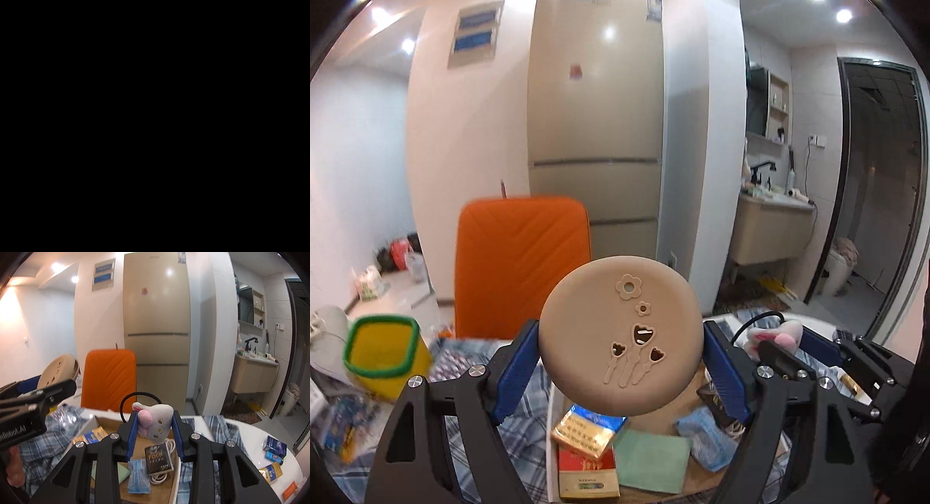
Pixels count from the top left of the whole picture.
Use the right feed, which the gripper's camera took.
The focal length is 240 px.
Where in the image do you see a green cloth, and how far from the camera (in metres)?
(653, 454), 0.184 metres

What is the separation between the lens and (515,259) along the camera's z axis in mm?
503

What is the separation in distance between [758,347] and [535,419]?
245 mm

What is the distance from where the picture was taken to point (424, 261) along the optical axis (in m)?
1.268

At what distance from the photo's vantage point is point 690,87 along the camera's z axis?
964 mm

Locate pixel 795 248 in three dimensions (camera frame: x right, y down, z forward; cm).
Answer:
(129.6, -7.4, 139.8)

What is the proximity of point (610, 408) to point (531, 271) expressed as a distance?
1.522 ft

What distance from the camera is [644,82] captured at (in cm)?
71.8

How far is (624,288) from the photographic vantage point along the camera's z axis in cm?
11.5

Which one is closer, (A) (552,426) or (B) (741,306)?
(A) (552,426)

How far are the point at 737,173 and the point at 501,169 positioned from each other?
1274 mm

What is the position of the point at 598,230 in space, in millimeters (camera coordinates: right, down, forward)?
(-82, -114, 942)

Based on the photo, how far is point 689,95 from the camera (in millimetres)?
995

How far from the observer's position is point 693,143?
1.055 meters

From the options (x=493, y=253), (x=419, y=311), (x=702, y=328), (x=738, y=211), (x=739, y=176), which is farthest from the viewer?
(x=419, y=311)

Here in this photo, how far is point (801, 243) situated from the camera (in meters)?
1.397

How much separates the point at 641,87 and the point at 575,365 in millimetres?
941

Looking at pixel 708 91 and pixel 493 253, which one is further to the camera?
pixel 708 91
